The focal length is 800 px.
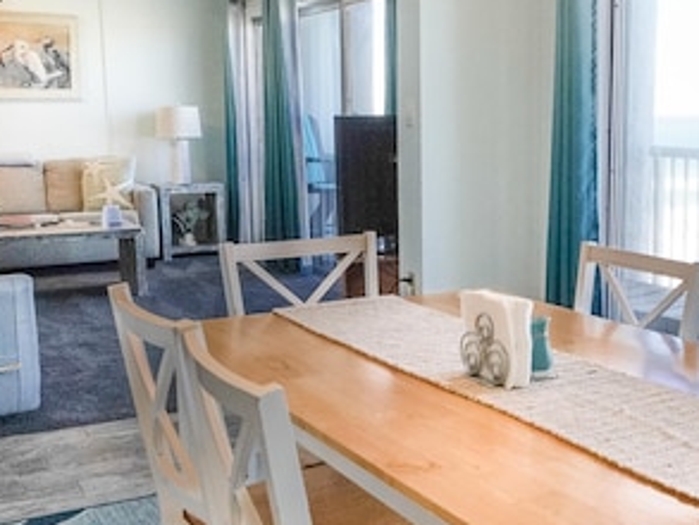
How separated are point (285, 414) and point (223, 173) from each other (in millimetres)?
6433

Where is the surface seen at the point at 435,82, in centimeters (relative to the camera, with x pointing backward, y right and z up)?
(-368, 41, 86)

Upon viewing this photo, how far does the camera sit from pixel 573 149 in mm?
3517

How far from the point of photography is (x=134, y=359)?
1.59 m

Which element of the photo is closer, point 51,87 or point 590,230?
point 590,230

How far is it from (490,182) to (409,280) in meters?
0.62

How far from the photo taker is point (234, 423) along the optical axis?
3307 millimetres

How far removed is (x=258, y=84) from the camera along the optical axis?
6592 millimetres

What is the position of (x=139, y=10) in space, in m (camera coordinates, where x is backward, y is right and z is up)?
(-6.73, -1.79, 2.16)

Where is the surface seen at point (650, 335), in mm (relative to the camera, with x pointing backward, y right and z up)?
(-1906, 719, -168)

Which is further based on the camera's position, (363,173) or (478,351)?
(363,173)

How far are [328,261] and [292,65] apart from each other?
152 cm

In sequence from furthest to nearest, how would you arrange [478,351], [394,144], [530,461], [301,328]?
[394,144]
[301,328]
[478,351]
[530,461]

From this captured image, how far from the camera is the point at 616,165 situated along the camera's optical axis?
3.59m

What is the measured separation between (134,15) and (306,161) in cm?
214

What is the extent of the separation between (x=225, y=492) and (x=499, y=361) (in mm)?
548

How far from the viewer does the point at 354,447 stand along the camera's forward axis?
1.33 metres

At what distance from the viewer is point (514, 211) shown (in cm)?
397

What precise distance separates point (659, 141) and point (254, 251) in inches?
82.5

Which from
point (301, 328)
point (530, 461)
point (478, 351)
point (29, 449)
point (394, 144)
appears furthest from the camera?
point (394, 144)

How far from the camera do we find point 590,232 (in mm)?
3570

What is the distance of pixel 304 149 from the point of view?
592cm

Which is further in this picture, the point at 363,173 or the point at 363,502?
the point at 363,173
